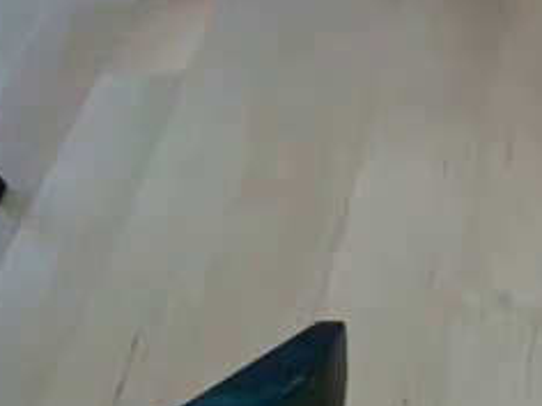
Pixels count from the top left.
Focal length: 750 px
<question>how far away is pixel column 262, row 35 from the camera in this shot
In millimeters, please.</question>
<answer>355 millimetres, roughly.</answer>
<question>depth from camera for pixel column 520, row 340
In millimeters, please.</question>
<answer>It's 227 millimetres away.</answer>
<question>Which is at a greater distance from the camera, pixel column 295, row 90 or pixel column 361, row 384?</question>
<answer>My answer is pixel column 295, row 90.</answer>
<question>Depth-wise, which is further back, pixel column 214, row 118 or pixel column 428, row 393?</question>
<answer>It's pixel column 214, row 118.</answer>
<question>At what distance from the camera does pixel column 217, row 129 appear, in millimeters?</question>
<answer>The camera is 329 millimetres from pixel column 217, row 129.</answer>
